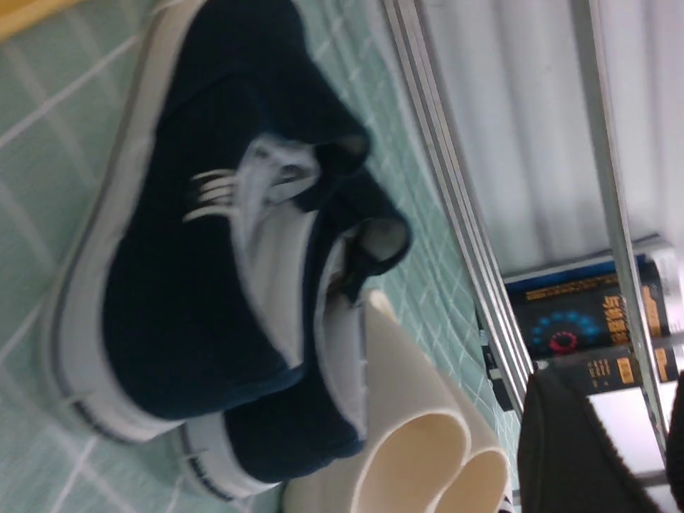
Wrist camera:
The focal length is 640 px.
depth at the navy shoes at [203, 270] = 0.225 m.
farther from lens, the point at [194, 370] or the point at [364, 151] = The point at [364, 151].
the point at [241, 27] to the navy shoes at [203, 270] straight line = 0.127 m.
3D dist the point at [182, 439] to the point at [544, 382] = 0.222 m.
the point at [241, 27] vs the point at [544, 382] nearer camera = The point at [544, 382].
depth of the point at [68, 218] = 0.264 m.
